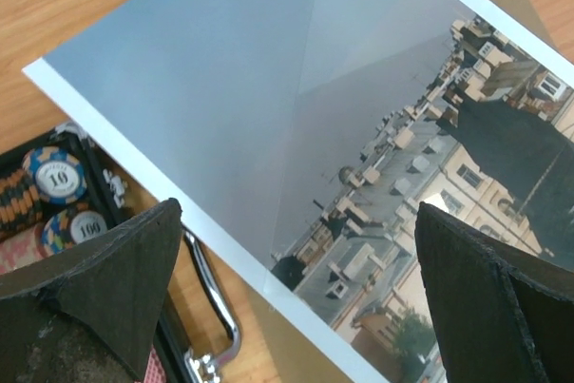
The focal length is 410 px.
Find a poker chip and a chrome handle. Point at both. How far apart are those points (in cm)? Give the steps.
Poker chip: pixel (53, 167), depth ≈ 29.1 cm
Chrome handle: pixel (204, 367), depth ≈ 27.2 cm
Offset across the image ≈ 17.4 cm
Depth offset = 29.1 - 27.2 = 1.9 cm
Distance = sqrt(offset across the image^2 + depth offset^2) = sqrt(17.4^2 + 1.9^2) = 17.5 cm
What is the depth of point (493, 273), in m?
0.09
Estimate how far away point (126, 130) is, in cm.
30.4
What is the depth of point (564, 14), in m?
0.34
